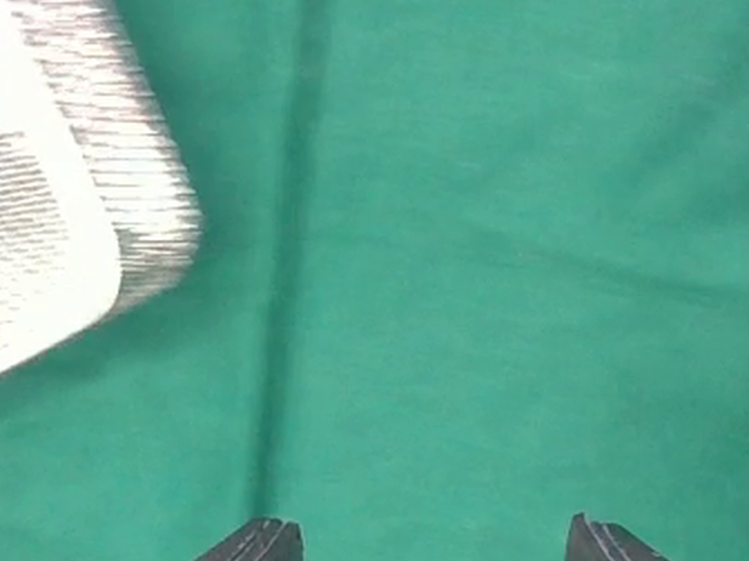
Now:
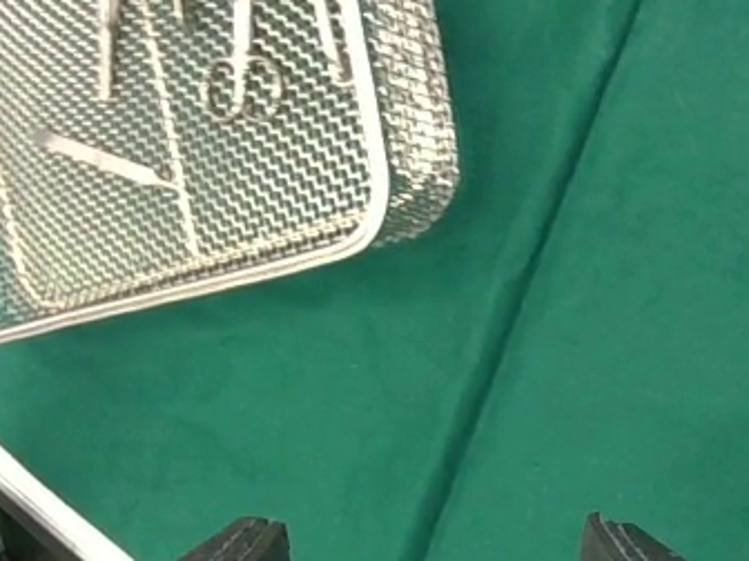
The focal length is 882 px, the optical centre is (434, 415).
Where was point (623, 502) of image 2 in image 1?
[425, 497]
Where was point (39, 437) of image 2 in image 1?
out of view
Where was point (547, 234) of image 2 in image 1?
[289, 258]
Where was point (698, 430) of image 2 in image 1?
[475, 413]
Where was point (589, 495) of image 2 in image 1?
[393, 499]
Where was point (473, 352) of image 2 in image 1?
[251, 388]
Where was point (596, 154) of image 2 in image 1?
[314, 171]
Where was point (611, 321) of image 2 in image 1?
[370, 328]
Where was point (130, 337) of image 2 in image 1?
out of view
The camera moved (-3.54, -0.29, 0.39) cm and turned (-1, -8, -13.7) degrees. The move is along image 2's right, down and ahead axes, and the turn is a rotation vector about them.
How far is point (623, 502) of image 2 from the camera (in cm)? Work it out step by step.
Match in image 1: (425, 497)
Lens distortion: small
Without the rotation = (425, 497) rotated by (1, 8, 13.7) degrees = (530, 492)
Parallax in x = 530 − 623 = -93 px
Pixels from centre = 530 − 434 = 96 px
Depth = (focal length × move right − pixels from centre × move ahead) / parallax = (882 × (-3.54) − 96 × 0.39) / (-93) = (-3122.28 − 37.44) / (-93) = -3159.72 / (-93) = 34.0 cm
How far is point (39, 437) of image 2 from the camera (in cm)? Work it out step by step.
Match in image 1: out of view, so can't triangulate
Estimated depth ≈ 55.7 cm
